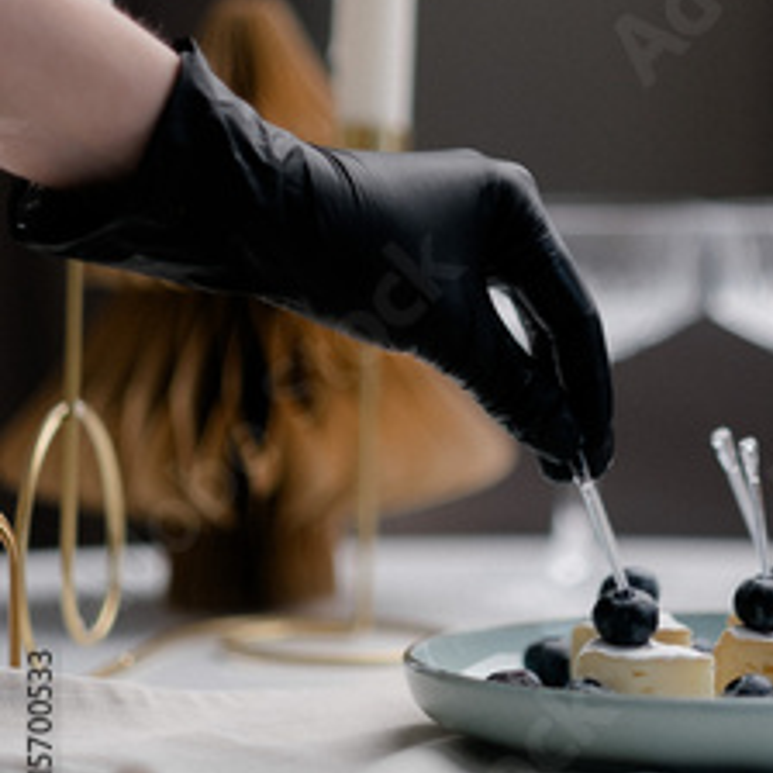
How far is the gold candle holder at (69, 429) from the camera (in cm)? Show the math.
Endpoints: (69, 263), (98, 643)
Actual size ≈ 11.9 cm
Apparent size = sqrt((98 - 69)^2 + (643 - 263)^2) = 381 px
Focal length ≈ 3970 px
Depth = focal length * actual size / apparent size = 3970 * 11.9 / 381 = 124.0 cm
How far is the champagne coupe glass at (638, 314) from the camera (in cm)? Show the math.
Endpoints: (588, 204), (585, 583)
Actual size ≈ 13.8 cm
Apparent size = sqrt((588 - 585)^2 + (583 - 204)^2) = 379 px
Depth = focal length * actual size / apparent size = 3970 * 13.8 / 379 = 144.6 cm
